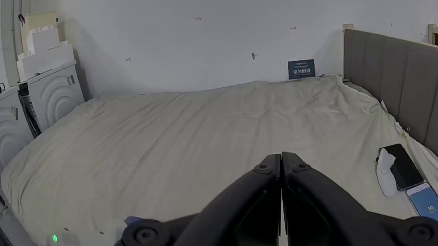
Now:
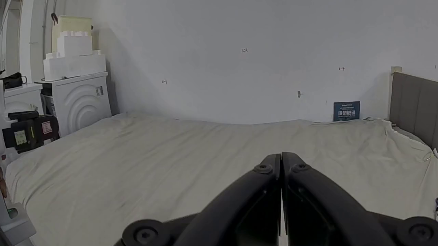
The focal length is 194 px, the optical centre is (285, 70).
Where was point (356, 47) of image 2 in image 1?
[307, 7]
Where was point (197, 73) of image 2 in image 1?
[156, 47]
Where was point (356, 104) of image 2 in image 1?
[310, 62]
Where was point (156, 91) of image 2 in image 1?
[122, 70]
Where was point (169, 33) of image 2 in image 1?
[127, 11]
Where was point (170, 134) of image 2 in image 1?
[136, 108]
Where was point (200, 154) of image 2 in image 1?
[162, 120]
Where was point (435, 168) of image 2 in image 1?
[380, 120]
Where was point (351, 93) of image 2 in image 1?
[304, 52]
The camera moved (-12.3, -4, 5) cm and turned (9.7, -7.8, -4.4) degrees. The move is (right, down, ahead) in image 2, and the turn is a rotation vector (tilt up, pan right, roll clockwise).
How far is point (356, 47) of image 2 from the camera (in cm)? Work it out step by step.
Same point in image 1: (307, 7)
Lens distortion: too large to triangulate
Estimated depth ≈ 117.3 cm
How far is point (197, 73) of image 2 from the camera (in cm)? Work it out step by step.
Same point in image 1: (156, 47)
Lens distortion: too large to triangulate
Estimated depth ≈ 124.6 cm
